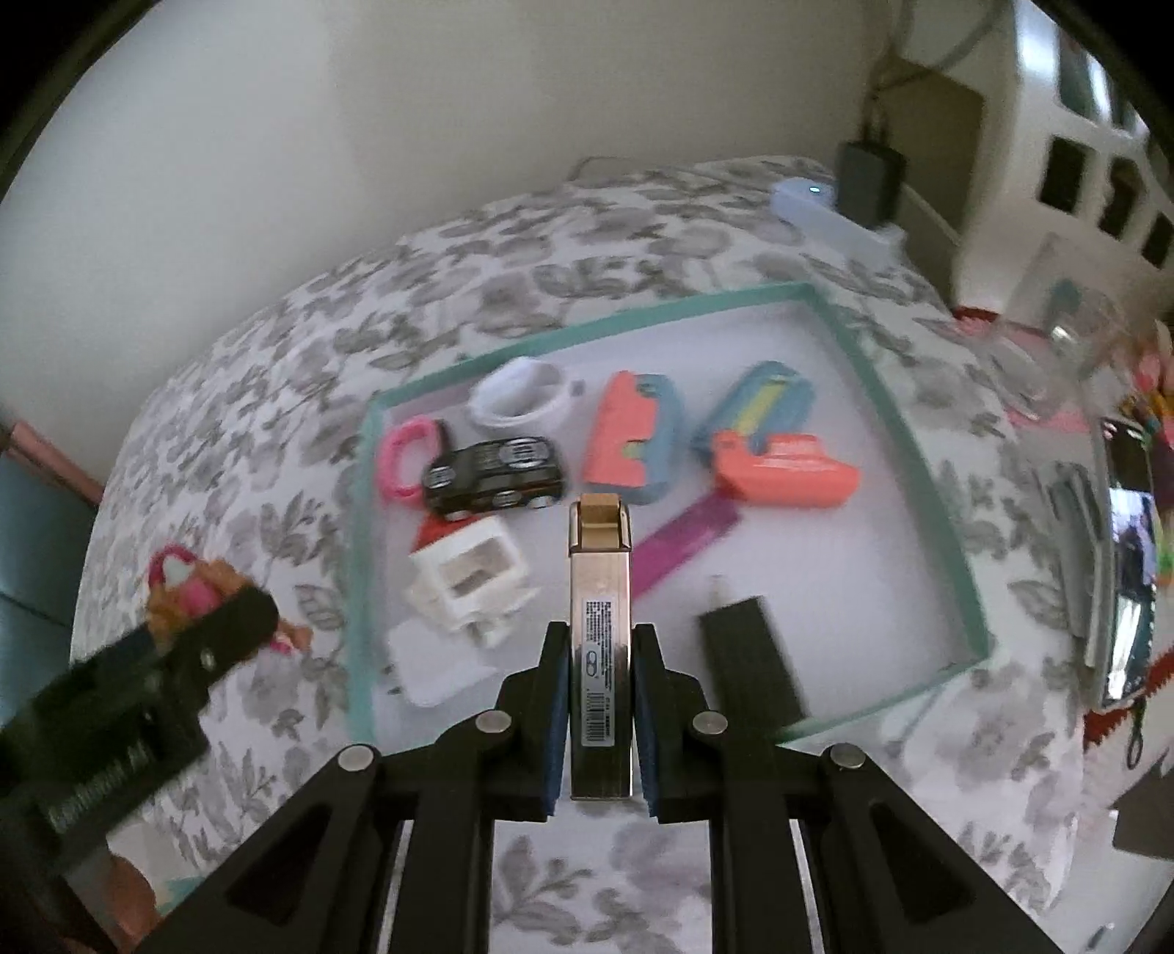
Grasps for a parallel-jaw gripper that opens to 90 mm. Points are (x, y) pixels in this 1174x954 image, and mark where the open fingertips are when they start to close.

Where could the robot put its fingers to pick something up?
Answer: [[413, 574], [512, 640]]

